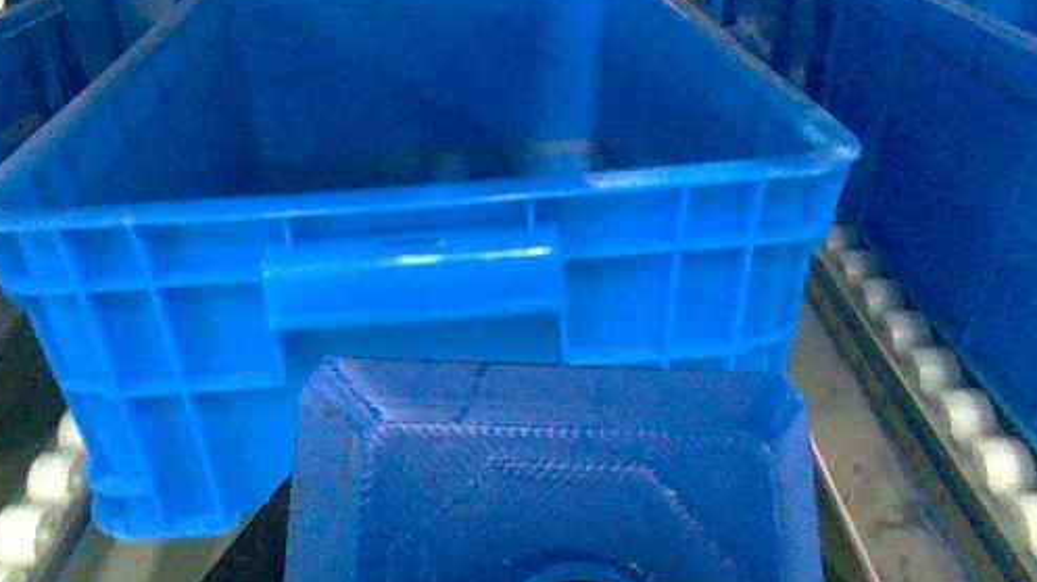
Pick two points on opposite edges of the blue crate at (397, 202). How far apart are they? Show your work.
True span: about 30.9 cm
Edge pixels: (27, 311), (788, 89)
Span in the image = sqrt((788 - 27)^2 + (311 - 89)^2) = 793 px
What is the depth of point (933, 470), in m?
0.42
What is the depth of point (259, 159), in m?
0.69
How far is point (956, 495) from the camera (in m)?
0.40
